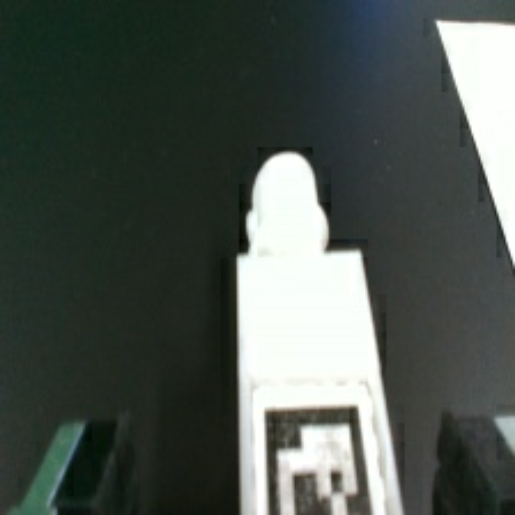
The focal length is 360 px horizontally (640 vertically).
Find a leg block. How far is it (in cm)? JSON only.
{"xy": [300, 346], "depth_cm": 7.8}
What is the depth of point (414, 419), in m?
0.106
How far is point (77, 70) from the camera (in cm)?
15.6
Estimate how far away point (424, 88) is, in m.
0.162
